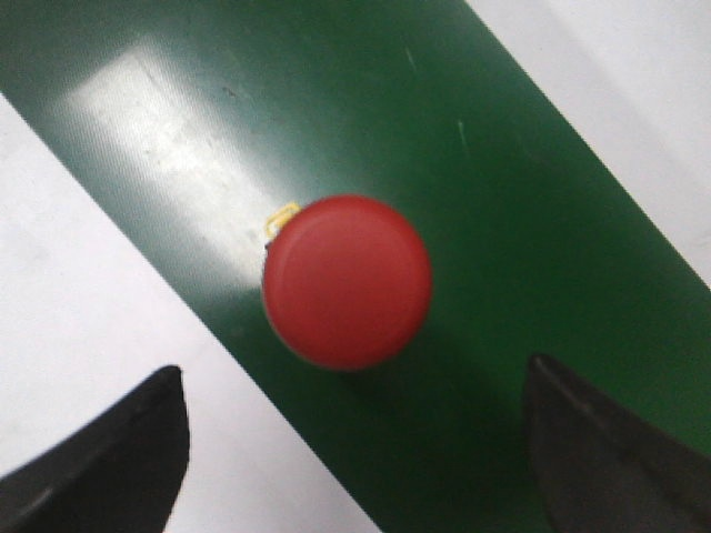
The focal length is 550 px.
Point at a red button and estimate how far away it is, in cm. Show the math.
Position in the image: (347, 267)
Edges: (286, 343), (408, 222)
Size in the image = √((408 − 286)² + (343 − 222)²) = 172 px
Real size ≈ 3.5 cm
Depth = focal length × real size / size in the image = 550 × 3.5 / 172 = 11.2 cm
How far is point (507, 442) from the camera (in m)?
0.197
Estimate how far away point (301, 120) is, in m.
0.197
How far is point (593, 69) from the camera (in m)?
0.282
